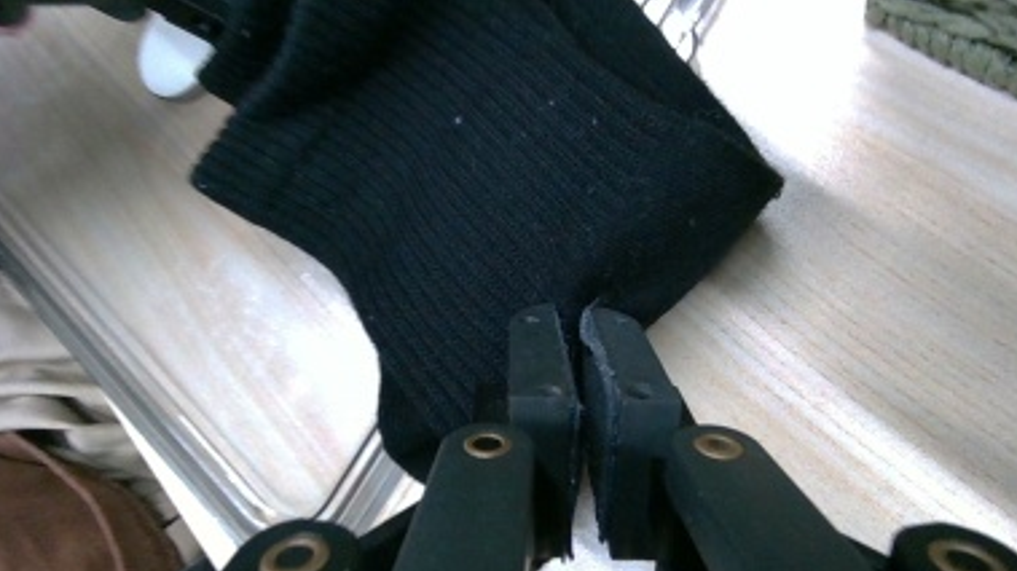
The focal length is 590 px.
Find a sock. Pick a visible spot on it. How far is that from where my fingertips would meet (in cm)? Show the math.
Where the fingertips would meet: at (565, 352), depth ≈ 11.2 cm
Sock: at (484, 146), depth ≈ 10.2 cm
Ahead = object depth - fingertip depth = 10.2 - 11.2 = -1.0 cm
Right of the fingertips ≈ -1.5 cm
Down from the fingertips ≈ -3.7 cm
Distance = √(ahead² + right² + down²) = √((-1.0)² + (-1.5)² + (-3.7)²) = 4.1 cm
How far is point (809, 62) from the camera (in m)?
0.122
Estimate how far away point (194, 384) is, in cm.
17.4
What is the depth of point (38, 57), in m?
0.227
